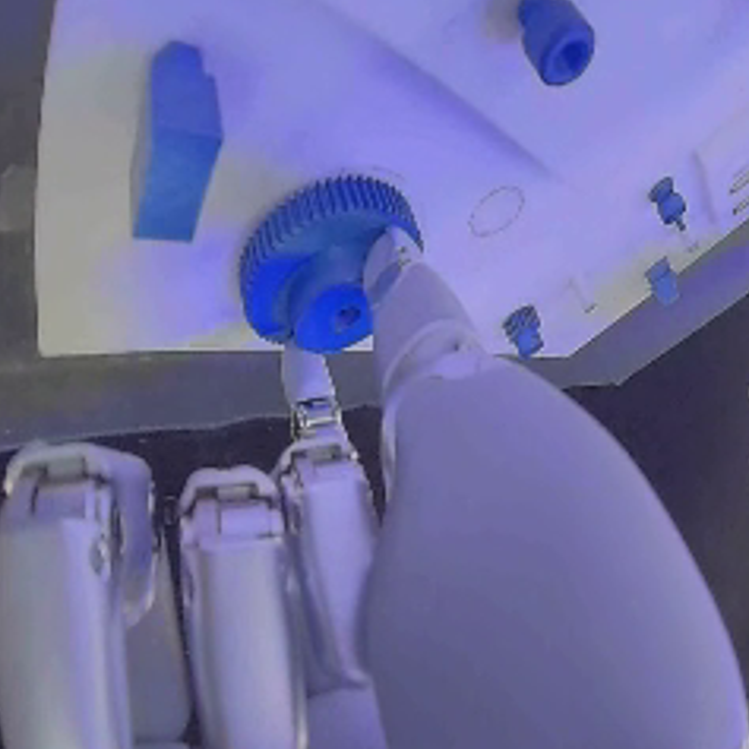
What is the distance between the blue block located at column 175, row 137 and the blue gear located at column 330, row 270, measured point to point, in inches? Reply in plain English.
Around 2.5 inches, point to point.

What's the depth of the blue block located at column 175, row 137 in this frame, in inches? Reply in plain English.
It's about 2.1 inches away.

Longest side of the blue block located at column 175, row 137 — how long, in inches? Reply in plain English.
1.2 inches, roughly.

